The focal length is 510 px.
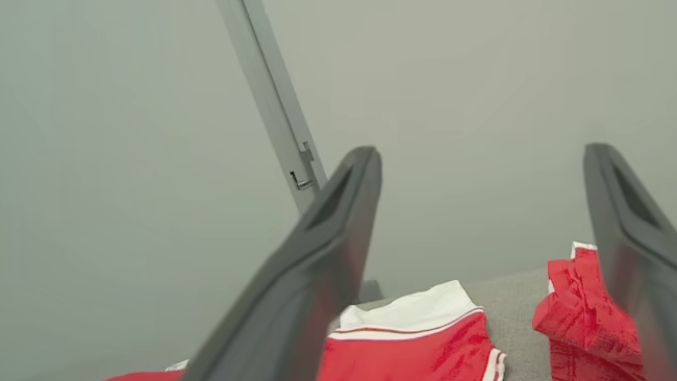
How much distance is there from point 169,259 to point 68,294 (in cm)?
22.9

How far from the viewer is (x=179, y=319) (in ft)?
3.387

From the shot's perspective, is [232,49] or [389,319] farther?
[232,49]

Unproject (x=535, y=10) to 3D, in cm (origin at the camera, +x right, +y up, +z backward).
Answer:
(26.0, 24.0, -63.6)

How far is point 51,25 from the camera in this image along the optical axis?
0.894 metres

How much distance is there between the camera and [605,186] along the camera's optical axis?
8.7cm

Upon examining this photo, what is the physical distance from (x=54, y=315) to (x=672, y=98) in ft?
3.726

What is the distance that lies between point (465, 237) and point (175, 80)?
0.513 m

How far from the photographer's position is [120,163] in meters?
0.949

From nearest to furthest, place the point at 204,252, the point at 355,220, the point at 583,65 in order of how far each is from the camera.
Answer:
1. the point at 355,220
2. the point at 583,65
3. the point at 204,252

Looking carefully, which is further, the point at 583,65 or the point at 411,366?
the point at 583,65

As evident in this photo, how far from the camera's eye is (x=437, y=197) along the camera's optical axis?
79.5 centimetres

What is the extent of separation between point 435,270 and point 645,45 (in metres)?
0.471

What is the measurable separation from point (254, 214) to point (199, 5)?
1.110ft

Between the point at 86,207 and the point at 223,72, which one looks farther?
the point at 86,207

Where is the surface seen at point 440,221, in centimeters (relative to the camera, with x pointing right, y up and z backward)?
(15.8, -5.0, -80.9)

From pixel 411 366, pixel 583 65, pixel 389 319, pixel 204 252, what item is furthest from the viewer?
pixel 204 252

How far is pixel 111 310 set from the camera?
42.17 inches

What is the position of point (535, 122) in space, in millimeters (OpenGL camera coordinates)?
(279, 94, -696)

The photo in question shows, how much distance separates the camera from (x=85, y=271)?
105.5 centimetres

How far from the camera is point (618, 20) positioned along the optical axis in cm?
60.1

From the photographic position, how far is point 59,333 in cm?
113.2

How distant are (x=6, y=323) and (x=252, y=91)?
712mm
